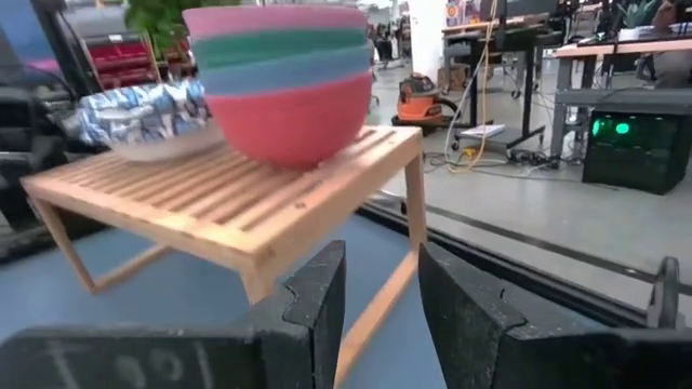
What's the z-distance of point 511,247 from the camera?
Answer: 1.94 meters
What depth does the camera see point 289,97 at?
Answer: 0.25 meters
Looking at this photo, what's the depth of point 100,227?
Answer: 0.68 meters
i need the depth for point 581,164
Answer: 2.78 meters
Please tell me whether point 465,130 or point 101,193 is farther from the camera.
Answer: point 465,130
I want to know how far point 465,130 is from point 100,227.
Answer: 3.46 meters
